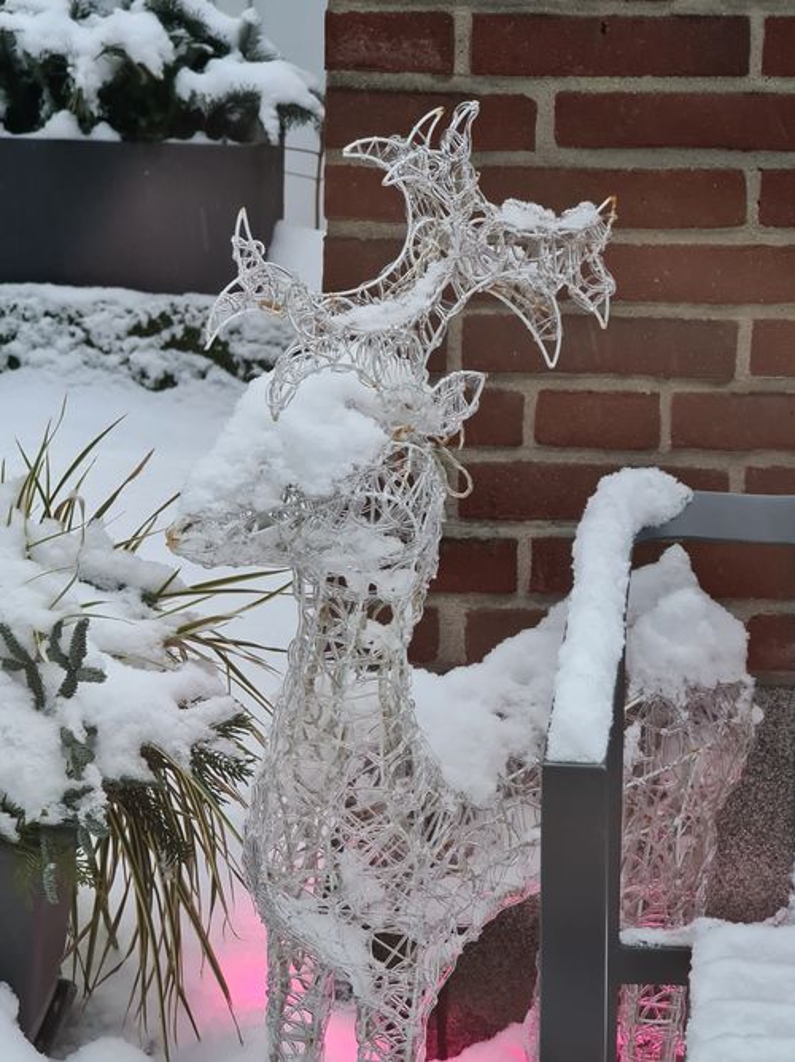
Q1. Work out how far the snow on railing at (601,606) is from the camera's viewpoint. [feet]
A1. approx. 4.5 ft

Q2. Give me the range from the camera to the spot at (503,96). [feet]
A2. approx. 5.5 ft

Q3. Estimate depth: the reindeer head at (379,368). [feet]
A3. approx. 4.7 ft

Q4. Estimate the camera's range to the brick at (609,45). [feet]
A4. approx. 5.5 ft

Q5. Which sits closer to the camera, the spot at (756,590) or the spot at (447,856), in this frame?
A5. the spot at (447,856)

